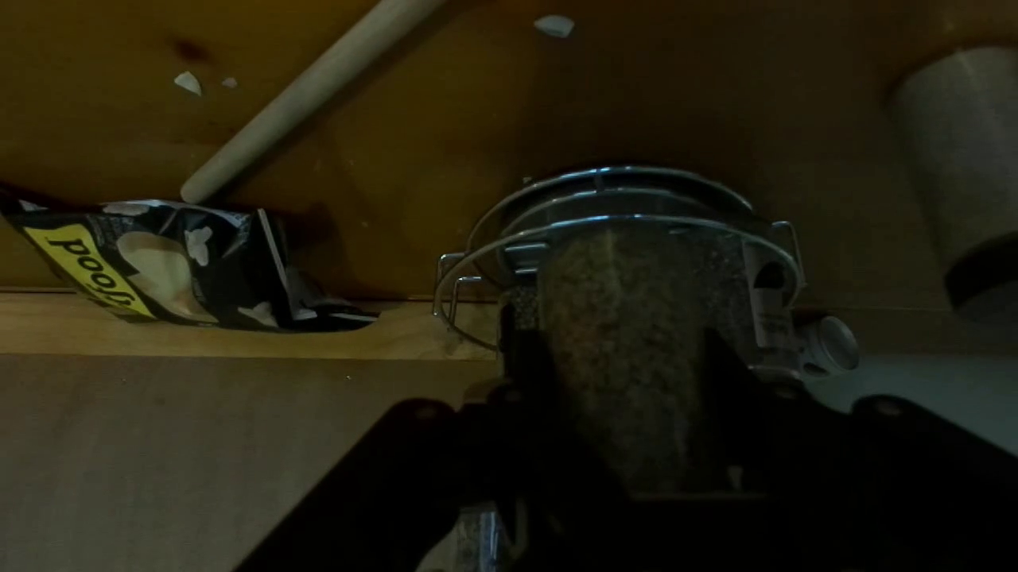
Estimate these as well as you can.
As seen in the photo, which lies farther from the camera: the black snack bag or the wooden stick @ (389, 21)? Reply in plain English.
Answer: The black snack bag is deeper.
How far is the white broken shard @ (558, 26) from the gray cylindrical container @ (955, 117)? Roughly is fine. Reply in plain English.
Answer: I get 14cm.
